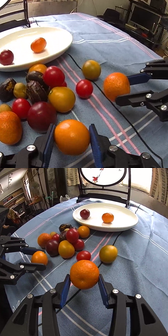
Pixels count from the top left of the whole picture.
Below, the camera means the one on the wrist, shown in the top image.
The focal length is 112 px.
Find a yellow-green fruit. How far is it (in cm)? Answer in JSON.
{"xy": [91, 69], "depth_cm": 20.2}
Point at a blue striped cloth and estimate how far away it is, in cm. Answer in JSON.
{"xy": [109, 40], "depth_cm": 37.7}
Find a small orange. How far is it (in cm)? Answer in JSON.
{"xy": [72, 137], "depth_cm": 9.8}
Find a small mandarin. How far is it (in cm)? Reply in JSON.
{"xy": [38, 45], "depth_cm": 24.3}
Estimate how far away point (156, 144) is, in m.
0.134
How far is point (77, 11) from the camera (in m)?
0.989
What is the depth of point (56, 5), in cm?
86.6
